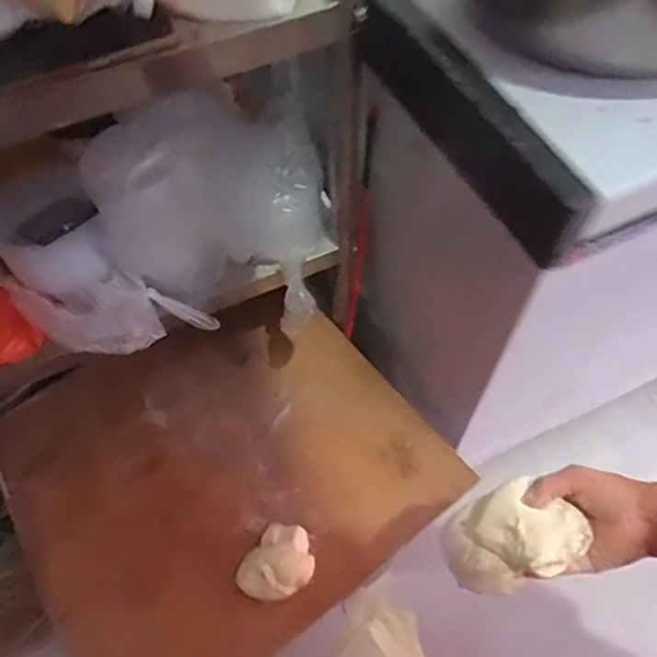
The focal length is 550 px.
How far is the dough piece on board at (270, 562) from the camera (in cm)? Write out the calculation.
Endpoints: (237, 569), (315, 569)
Real span ≈ 10.9 cm
Apparent span = 315 - 237 = 78 px
Distance = focal length · real span / apparent span = 550 · 10.9 / 78 = 76.9 cm
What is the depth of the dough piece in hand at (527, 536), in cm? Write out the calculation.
Endpoints: (448, 566), (586, 517)
Real span ≈ 13.1 cm
Apparent span = √((586 - 448)² + (566 - 517)²) = 146 px
Distance = focal length · real span / apparent span = 550 · 13.1 / 146 = 49.3 cm
